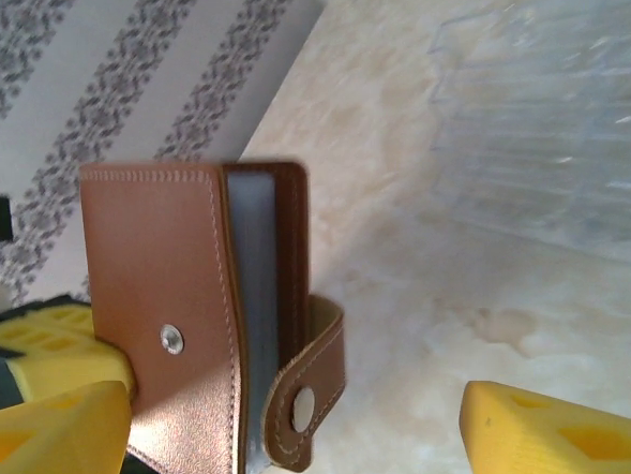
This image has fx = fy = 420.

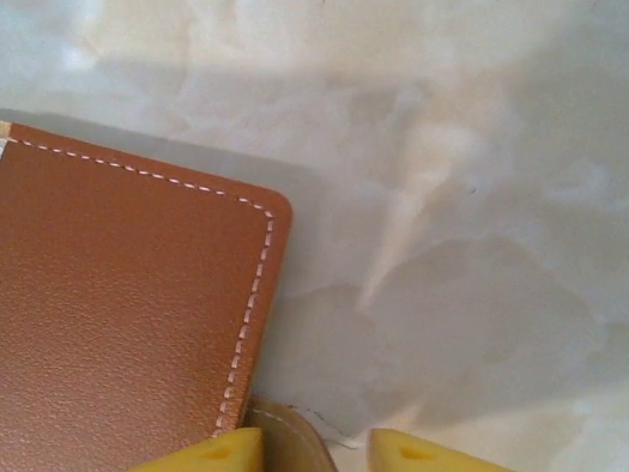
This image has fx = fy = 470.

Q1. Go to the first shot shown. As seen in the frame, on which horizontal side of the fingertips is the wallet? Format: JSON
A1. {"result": "left"}

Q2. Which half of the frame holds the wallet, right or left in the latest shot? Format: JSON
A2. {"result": "left"}

